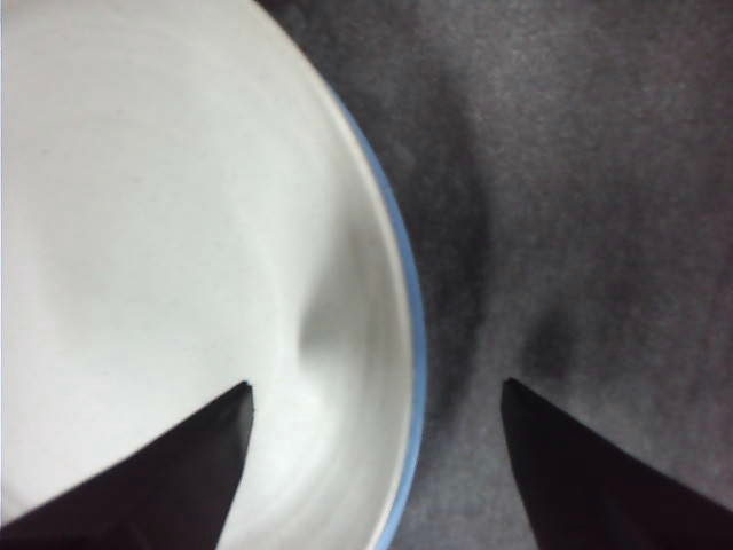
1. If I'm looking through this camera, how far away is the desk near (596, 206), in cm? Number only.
12.9
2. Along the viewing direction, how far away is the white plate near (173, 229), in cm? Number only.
16.5
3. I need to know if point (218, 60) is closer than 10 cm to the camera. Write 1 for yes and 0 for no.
0
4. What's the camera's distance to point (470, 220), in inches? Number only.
5.4
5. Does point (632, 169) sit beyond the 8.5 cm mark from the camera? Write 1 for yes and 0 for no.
1
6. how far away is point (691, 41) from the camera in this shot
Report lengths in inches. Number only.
4.8
